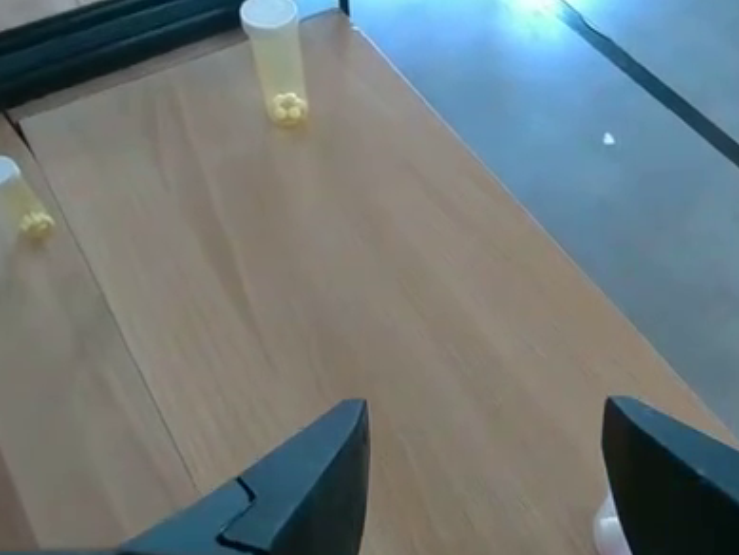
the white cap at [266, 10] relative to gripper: left: 4 inches / up: 4 inches / forward: 9 inches
